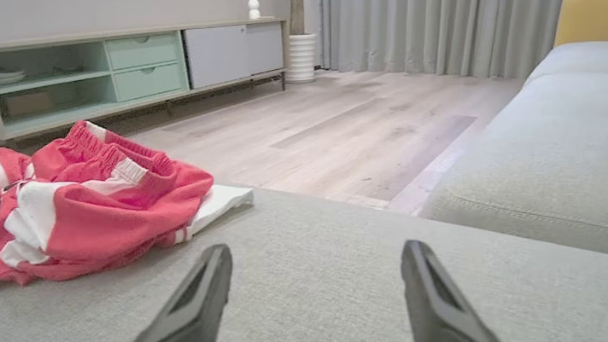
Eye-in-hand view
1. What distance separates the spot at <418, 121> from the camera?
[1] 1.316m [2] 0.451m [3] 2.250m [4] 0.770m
[3] 2.250m
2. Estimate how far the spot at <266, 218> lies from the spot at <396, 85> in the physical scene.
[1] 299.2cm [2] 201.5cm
[1] 299.2cm
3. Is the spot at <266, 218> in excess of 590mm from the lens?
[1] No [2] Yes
[1] No
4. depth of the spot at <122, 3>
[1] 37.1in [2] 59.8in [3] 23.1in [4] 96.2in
[4] 96.2in
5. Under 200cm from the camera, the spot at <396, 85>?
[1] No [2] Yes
[1] No
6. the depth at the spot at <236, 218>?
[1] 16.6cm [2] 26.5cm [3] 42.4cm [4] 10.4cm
[3] 42.4cm
